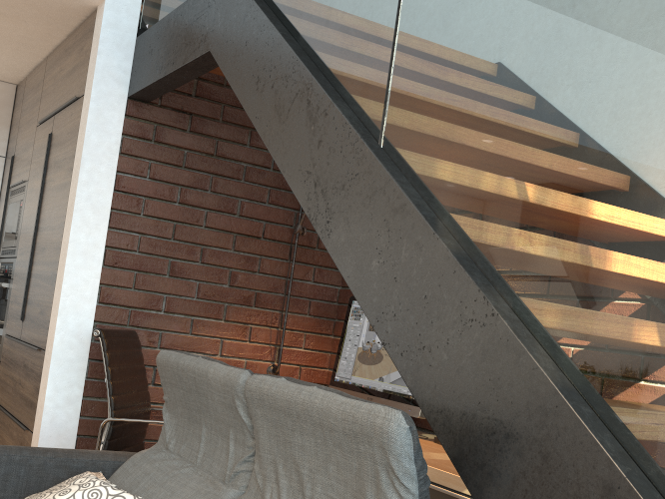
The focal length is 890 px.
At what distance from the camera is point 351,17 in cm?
231

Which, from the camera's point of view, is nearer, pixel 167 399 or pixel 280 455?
pixel 280 455

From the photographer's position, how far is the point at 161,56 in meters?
3.57

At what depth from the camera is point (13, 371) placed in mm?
4394

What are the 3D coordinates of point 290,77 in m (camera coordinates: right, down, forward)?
(-0.12, -0.47, 2.47)

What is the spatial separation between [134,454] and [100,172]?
1.62m

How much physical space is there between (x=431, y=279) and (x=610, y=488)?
0.58 m

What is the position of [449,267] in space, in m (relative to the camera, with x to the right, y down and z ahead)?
(0.22, 0.04, 1.69)

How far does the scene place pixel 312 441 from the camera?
1772mm

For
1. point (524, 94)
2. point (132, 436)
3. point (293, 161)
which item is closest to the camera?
point (524, 94)

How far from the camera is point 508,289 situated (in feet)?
5.27

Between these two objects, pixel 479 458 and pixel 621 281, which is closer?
pixel 621 281

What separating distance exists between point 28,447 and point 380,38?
4.87 feet

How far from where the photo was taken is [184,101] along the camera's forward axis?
405cm

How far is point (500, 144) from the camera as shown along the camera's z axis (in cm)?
170

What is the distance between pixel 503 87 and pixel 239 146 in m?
2.59

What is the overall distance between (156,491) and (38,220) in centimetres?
252

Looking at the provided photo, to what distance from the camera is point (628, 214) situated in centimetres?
140

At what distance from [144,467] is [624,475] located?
153cm

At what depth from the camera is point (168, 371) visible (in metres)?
2.50

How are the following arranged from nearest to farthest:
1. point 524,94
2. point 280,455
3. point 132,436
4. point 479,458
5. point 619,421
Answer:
point 619,421, point 479,458, point 524,94, point 280,455, point 132,436

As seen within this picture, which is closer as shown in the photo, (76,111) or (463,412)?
(463,412)

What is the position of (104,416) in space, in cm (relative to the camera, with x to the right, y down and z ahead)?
(-100, 74, 384)
